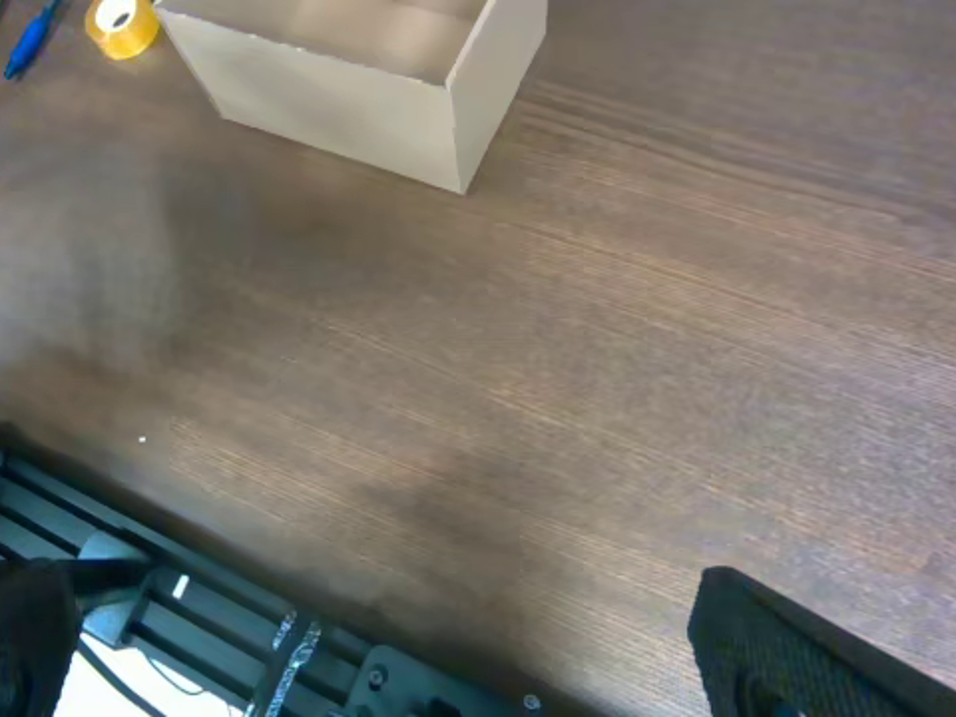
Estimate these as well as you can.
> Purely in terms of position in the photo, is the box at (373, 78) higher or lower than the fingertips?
higher
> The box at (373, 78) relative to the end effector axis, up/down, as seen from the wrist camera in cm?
6.3 centimetres up
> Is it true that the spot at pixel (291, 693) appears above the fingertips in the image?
no
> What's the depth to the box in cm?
33.8 centimetres
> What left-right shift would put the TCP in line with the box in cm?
0.9 centimetres left
